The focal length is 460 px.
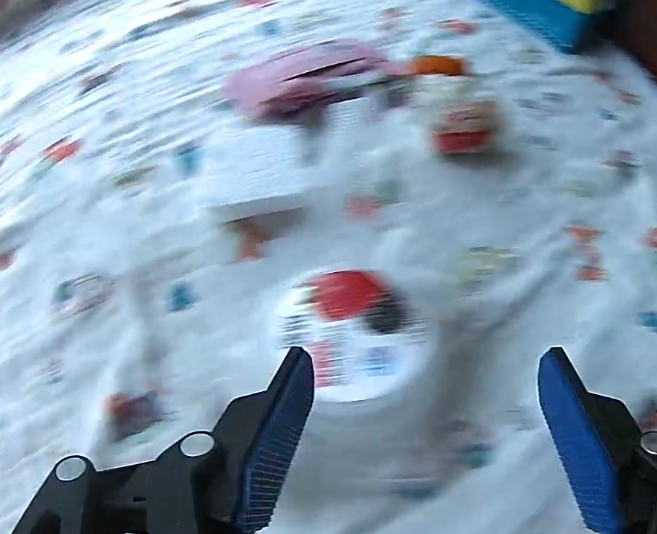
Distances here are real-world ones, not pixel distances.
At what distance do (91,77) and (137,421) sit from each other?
0.979ft

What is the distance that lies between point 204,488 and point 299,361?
0.145 ft

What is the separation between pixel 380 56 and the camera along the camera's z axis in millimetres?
346

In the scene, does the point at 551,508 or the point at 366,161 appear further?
the point at 366,161

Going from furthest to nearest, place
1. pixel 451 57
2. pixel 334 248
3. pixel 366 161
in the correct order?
pixel 451 57 → pixel 366 161 → pixel 334 248

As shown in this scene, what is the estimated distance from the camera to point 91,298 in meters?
0.244

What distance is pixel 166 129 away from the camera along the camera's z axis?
0.311 metres

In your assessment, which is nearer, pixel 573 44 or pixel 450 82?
pixel 450 82

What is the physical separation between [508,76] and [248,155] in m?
0.243

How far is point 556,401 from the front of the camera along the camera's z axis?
9.8 centimetres

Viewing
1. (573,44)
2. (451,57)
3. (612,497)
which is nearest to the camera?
(612,497)

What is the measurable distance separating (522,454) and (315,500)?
4.09 inches

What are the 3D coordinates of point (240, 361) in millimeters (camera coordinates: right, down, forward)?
(-46, 48, 230)

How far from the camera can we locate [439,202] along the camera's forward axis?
0.925 feet

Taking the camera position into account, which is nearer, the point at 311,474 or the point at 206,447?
the point at 206,447

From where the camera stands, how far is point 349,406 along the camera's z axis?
0.183 m

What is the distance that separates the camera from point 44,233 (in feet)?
0.869

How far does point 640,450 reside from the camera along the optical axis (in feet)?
0.215

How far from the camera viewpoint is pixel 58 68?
0.352m

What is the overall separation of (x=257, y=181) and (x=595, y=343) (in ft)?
0.707

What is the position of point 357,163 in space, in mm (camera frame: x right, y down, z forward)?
(18, -68, 297)

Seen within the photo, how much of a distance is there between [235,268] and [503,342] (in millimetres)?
154

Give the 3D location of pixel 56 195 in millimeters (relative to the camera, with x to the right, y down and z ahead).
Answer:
(-196, -45, 280)
